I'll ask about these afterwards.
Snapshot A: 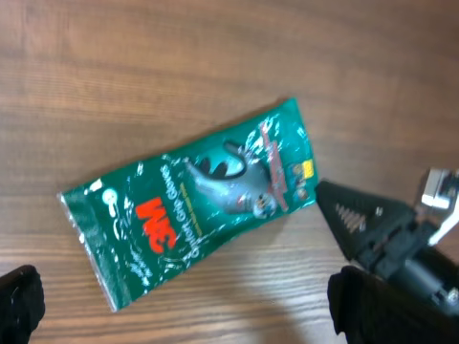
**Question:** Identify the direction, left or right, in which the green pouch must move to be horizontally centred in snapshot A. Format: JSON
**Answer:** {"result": "right"}

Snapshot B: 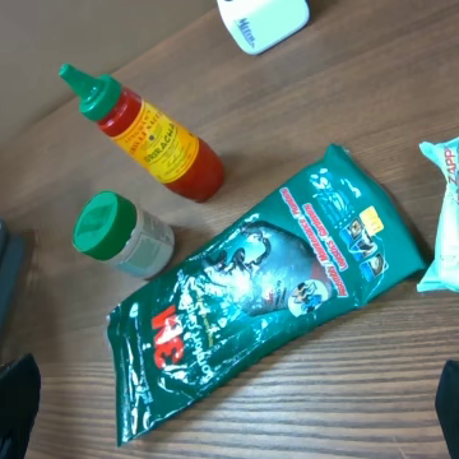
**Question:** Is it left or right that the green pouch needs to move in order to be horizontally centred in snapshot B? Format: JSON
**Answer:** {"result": "left"}

